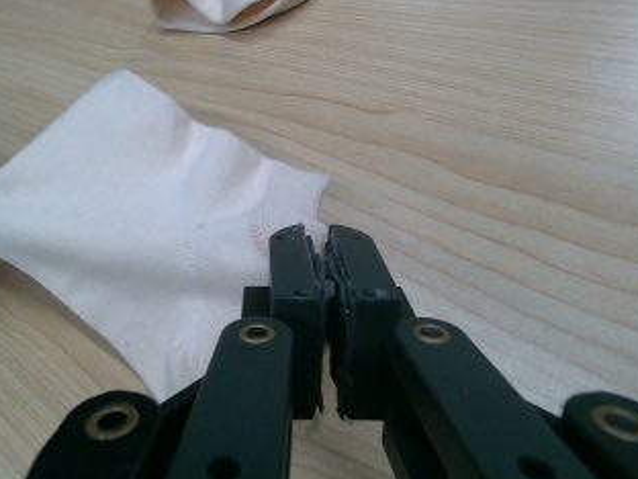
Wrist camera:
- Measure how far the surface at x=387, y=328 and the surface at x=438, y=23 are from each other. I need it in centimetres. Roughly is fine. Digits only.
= 16
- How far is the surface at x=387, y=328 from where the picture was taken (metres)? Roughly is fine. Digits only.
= 0.08
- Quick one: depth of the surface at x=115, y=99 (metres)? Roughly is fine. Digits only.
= 0.15
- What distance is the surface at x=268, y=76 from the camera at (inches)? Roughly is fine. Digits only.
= 8
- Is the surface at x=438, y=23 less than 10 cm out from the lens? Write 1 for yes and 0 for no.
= 0
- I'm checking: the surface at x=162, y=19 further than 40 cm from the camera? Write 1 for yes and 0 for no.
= 0
